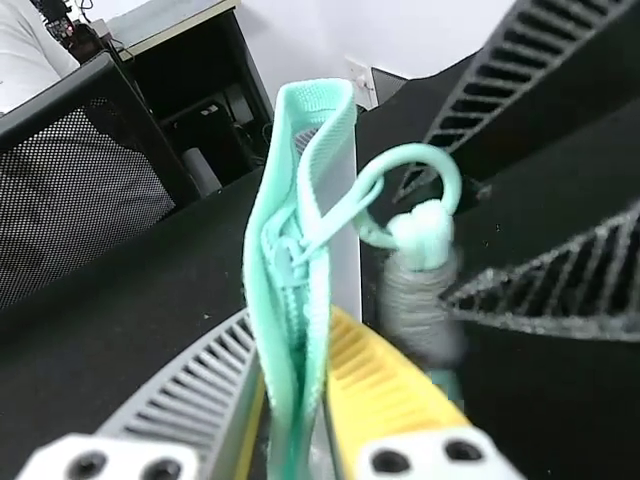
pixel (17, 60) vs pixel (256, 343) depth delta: 654 mm
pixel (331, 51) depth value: 1917 mm
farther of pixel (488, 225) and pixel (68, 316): pixel (68, 316)
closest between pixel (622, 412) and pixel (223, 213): pixel (622, 412)
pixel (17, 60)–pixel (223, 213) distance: 534 mm
